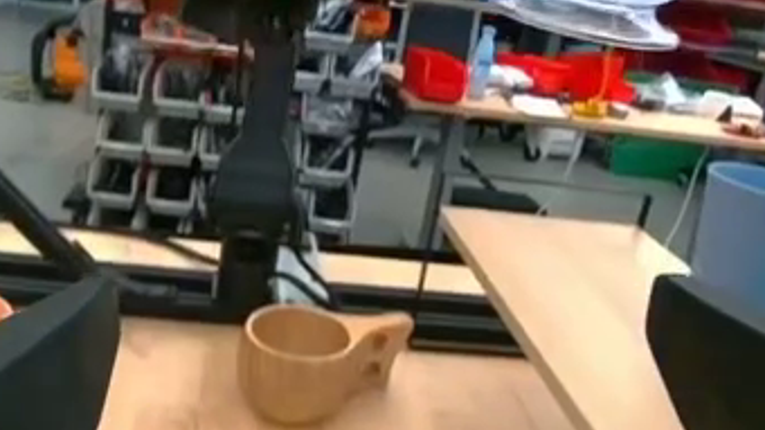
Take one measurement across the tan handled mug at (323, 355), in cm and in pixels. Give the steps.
Actual size ≈ 8.7 cm
Opposite edges: (317, 422), (327, 312)
Size in pixels = sqrt((327 - 317)^2 + (422 - 312)^2) = 110 px
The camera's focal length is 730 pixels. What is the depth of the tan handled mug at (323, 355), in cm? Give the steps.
Depth = focal length * actual size / size in pixels = 730 * 8.7 / 110 = 57.7 cm
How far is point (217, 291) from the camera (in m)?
0.697
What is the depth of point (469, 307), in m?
0.757
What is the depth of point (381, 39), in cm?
225.2
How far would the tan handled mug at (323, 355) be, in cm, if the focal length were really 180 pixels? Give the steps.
Depth = focal length * actual size / size in pixels = 180 * 8.7 / 110 = 14.2 cm
